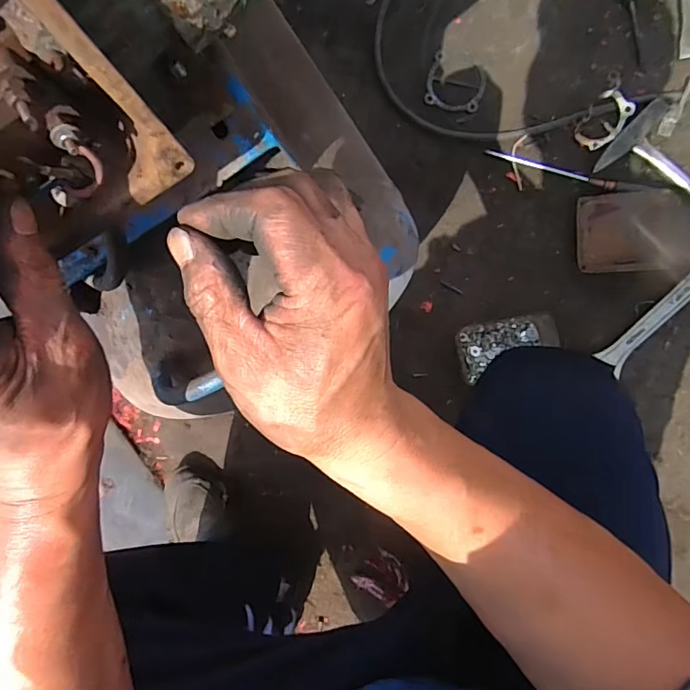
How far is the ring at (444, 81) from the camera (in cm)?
71.1
